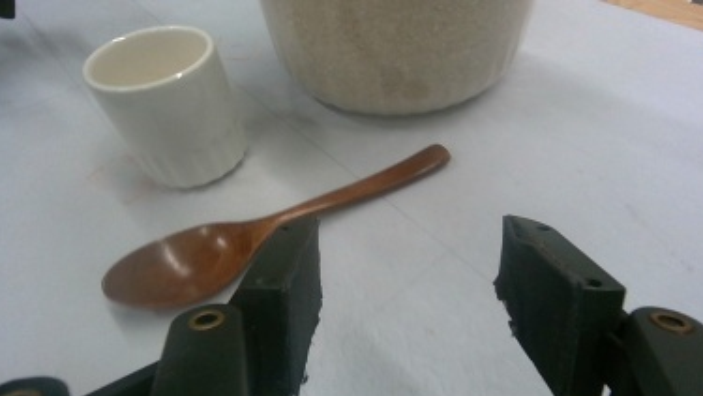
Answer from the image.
- If the picture were flipped upside down, would the spoon handle @ <428, 160> be below the small white cup @ <169, 89>?
= no
- Which of the spoon handle @ <428, 160> or the small white cup @ <169, 89> would a right-to-left scan of the image pass over first?
= the spoon handle
- If a cursor moved straight across the picture from left to right, would it pass the spoon handle @ <428, 160> before the small white cup @ <169, 89>?
= no
